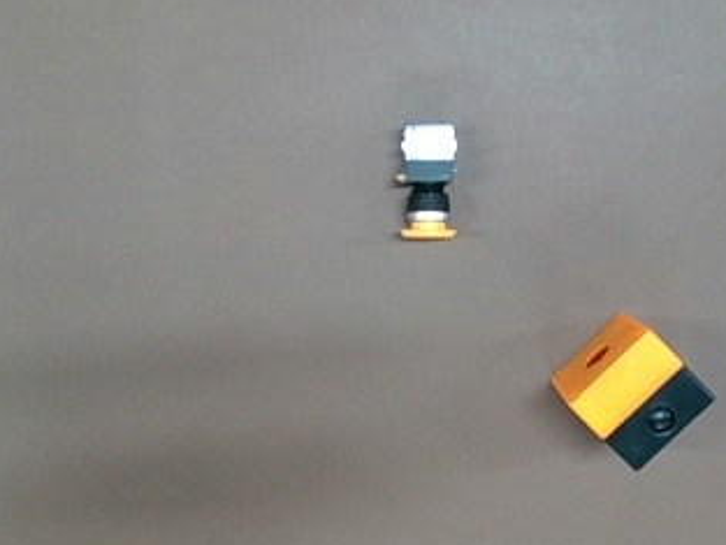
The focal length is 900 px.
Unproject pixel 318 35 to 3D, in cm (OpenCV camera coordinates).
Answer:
(-3.0, -16.2, 62.3)

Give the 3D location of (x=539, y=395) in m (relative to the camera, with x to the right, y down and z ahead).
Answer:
(0.128, 0.089, 0.647)

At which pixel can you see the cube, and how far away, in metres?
(627, 386), 0.567 metres

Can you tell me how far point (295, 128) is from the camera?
0.63 m

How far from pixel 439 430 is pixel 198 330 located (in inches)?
7.45

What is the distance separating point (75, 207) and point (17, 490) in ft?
0.71

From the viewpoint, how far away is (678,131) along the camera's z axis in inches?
24.45

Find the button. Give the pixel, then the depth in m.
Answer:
(430, 179), 0.604 m

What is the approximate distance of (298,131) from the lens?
631mm

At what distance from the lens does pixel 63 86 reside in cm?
63.4

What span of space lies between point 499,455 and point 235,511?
0.20m

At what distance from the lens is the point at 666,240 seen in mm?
630

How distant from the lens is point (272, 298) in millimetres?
646

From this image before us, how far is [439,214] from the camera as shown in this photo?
23.81 inches

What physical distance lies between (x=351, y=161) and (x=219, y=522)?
0.28 m

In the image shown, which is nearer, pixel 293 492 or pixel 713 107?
pixel 713 107

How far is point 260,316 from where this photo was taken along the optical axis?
25.49 inches
